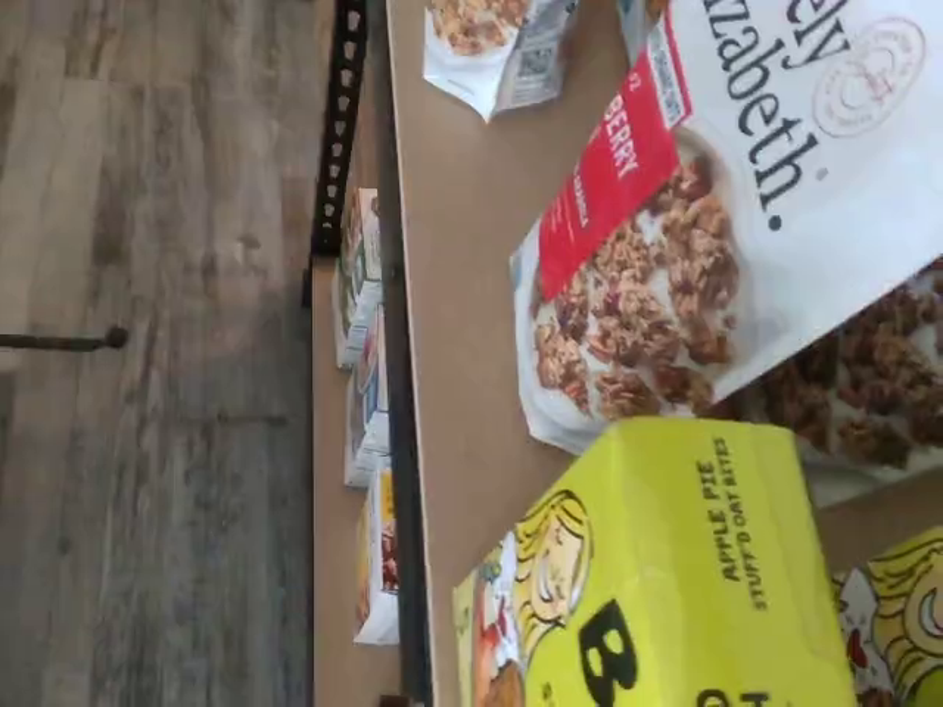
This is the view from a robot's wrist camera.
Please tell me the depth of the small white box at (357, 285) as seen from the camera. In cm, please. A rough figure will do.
98 centimeters
